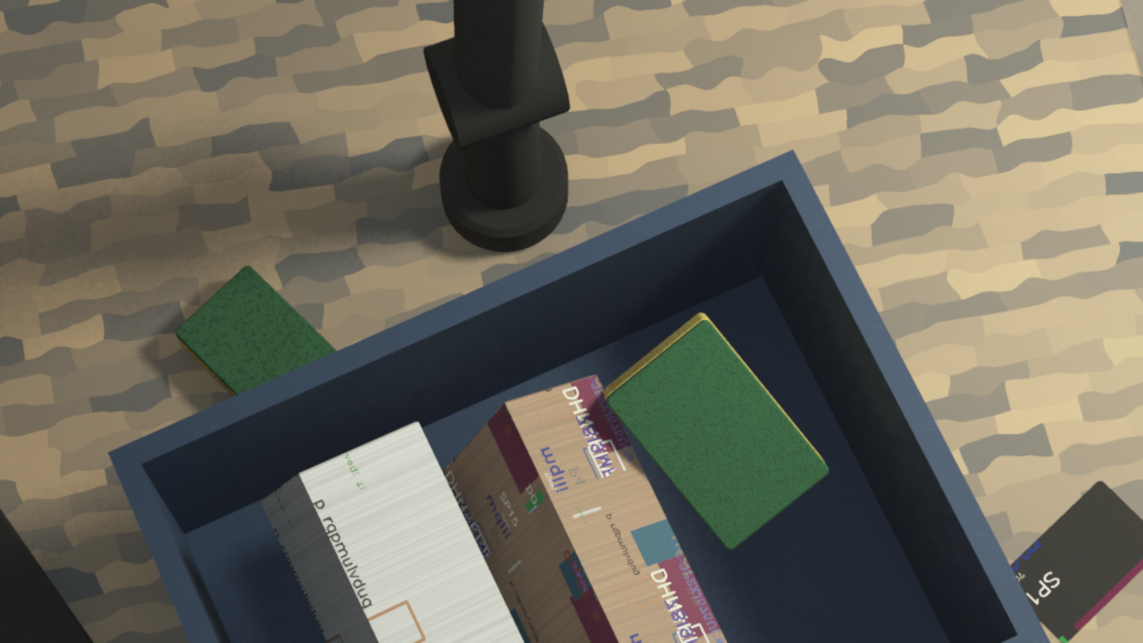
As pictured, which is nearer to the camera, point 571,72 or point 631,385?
point 631,385

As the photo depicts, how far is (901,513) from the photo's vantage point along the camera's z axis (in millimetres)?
1565

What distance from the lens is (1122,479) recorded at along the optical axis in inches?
63.79

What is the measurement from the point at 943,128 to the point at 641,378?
0.33m

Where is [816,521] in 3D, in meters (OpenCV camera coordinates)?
(0.142, 0.116, 1.610)

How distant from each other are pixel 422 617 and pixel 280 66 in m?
0.43

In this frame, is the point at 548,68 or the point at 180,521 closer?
the point at 548,68

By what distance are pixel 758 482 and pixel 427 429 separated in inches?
9.56

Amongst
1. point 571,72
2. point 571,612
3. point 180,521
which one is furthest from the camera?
point 571,72

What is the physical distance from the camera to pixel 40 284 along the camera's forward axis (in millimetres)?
1657

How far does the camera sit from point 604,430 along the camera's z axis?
147.7cm

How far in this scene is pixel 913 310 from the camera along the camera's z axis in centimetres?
165.1

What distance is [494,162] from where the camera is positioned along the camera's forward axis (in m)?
1.56

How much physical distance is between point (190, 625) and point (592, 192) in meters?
0.40

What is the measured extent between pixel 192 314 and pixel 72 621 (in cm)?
19.0

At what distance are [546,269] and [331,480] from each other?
169 millimetres

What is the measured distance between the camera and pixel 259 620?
62.75 inches

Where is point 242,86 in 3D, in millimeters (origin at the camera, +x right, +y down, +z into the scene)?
(-201, -144, 1694)

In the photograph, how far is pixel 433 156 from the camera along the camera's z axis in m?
1.68

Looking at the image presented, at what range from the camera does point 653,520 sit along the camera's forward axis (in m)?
1.46

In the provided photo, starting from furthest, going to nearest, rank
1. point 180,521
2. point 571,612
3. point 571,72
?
point 571,72, point 180,521, point 571,612

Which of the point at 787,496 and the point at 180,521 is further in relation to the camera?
the point at 180,521

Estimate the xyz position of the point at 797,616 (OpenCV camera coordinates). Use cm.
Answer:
(13.0, 17.0, 159.4)
